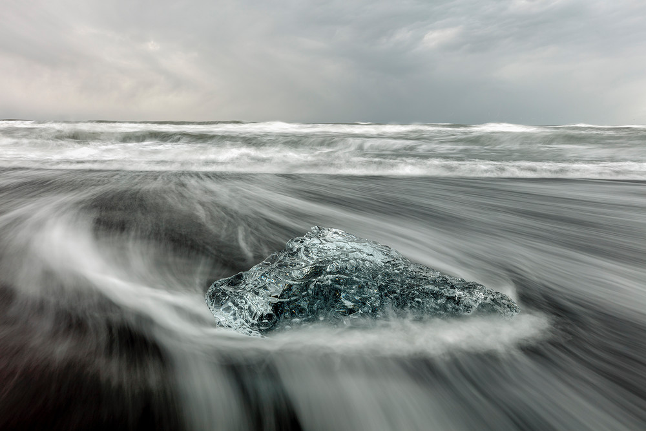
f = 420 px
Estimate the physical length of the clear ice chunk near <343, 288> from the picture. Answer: Around 0.88 m.
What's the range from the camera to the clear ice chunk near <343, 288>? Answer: Around 1.22 m.
